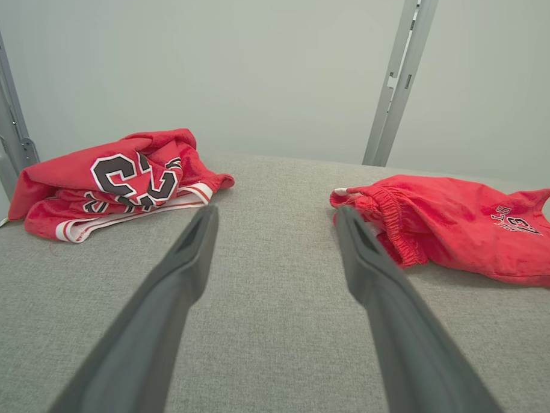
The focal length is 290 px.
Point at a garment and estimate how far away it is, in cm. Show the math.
Location: (130, 178)
Edge pixels: (104, 145), (127, 220)
Size in pixels = √((127 - 104)² + (220 - 145)²) = 78 px
Real size ≈ 8.6 cm
Distance = focal length × real size / size in pixels = 290 × 8.6 / 78 = 32.0 cm
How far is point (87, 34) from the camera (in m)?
0.70
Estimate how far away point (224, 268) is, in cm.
28.3
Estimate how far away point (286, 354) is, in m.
0.22
